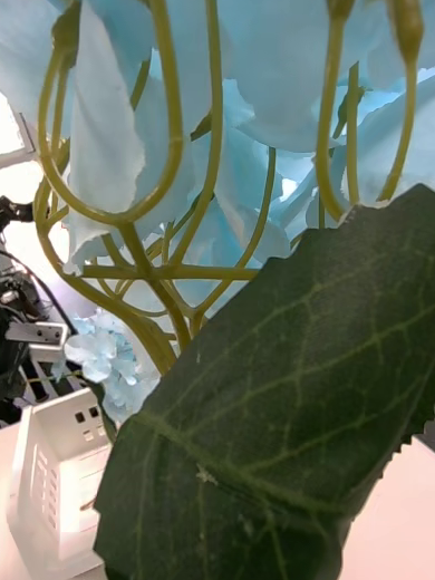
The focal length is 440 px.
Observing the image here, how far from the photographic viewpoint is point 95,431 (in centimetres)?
76.0

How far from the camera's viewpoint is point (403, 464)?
1.967 feet

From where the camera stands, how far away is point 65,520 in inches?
24.50

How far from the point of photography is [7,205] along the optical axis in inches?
44.45

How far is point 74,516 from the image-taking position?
0.626m

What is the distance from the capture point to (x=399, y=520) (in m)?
0.527
